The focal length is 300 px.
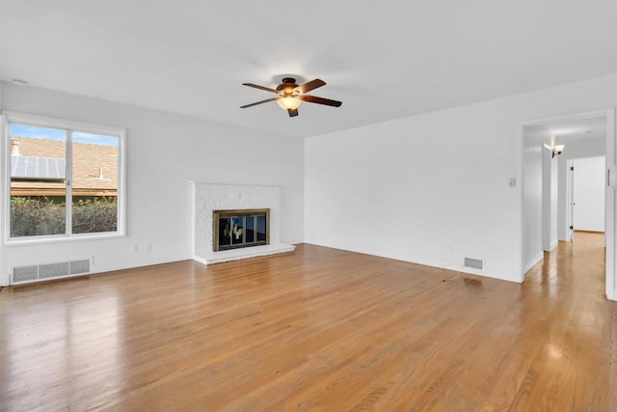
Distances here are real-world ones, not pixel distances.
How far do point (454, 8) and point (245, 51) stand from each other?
1.87m

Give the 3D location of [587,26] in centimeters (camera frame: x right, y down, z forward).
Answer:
(233, -150, 251)

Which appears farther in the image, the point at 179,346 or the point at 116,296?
the point at 116,296

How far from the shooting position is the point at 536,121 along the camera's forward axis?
3988 millimetres

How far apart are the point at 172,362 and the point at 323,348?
113 centimetres

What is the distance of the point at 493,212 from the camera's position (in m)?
4.43

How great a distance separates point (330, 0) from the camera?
2.20 m

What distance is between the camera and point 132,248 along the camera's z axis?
489cm

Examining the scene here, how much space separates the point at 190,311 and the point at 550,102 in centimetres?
505

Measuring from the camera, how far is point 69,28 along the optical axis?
2.59 meters

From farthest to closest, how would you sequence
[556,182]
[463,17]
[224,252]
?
1. [556,182]
2. [224,252]
3. [463,17]

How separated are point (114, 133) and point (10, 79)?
1.29 meters

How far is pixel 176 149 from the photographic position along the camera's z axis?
17.6 ft

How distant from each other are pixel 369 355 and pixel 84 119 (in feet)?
16.4

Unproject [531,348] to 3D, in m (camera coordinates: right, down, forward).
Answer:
(1.77, 1.13, 2.38)

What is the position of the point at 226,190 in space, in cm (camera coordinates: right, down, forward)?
(-163, -31, 595)

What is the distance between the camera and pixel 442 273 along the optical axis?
4645 mm

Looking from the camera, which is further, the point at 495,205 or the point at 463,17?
the point at 495,205

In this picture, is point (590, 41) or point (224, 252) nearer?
point (590, 41)

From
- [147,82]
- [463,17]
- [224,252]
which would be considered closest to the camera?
[463,17]

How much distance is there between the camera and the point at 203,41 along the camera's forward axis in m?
2.78

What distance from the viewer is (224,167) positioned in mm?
6039

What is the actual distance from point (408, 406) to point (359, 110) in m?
4.27
